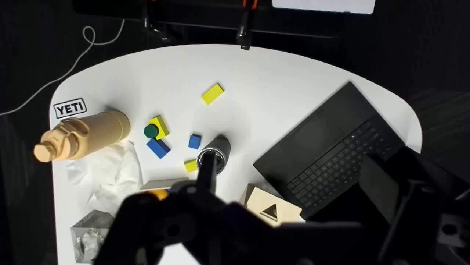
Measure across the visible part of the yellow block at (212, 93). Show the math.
Actual size ≈ 6.3 cm
Edge pixels: (203, 101), (221, 86)
Apparent size = √((221 - 203)² + (101 - 86)²) = 23 px
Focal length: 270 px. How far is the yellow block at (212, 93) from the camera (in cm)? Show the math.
Depth = focal length · actual size / apparent size = 270 · 6.3 / 23 = 74.0 cm
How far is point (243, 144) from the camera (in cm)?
76.6
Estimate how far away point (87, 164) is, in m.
0.80
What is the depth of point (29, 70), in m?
1.52
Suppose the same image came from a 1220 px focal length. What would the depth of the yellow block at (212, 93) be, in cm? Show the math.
Depth = focal length · actual size / apparent size = 1220 · 6.3 / 23 = 334.2 cm
